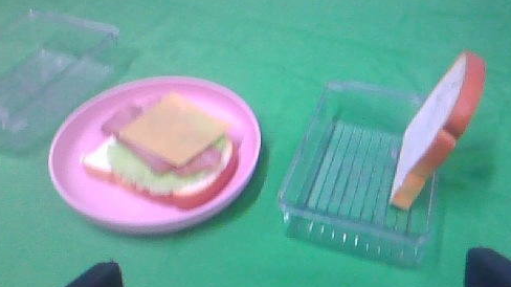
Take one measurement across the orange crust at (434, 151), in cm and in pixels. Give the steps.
Physical size ~ 15.3 cm
Opposite edges: (407, 209), (479, 58)
Size in pixels = sqrt((479 - 407)**2 + (209 - 58)**2) = 167 px
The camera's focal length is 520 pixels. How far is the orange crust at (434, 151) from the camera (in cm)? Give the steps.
Distance = focal length * physical size / size in pixels = 520 * 15.3 / 167 = 47.6 cm
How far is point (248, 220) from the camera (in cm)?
49.6
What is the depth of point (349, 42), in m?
0.739
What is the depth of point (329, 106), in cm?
61.2
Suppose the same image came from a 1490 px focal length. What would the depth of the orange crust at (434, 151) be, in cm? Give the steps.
Distance = focal length * physical size / size in pixels = 1490 * 15.3 / 167 = 136.5 cm
